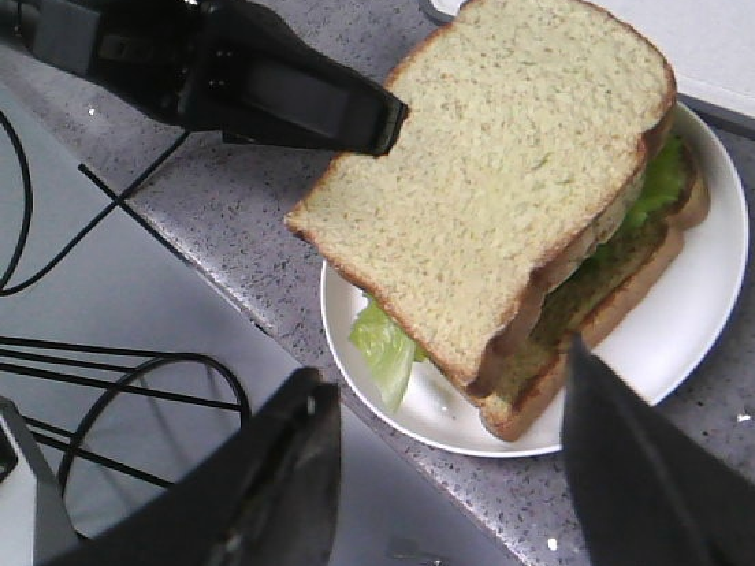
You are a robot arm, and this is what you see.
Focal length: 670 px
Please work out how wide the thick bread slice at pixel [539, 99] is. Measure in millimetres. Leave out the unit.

144

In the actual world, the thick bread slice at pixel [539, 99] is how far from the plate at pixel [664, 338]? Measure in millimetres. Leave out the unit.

102

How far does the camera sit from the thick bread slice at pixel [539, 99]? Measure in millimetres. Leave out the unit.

256

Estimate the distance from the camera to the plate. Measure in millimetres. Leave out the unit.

254

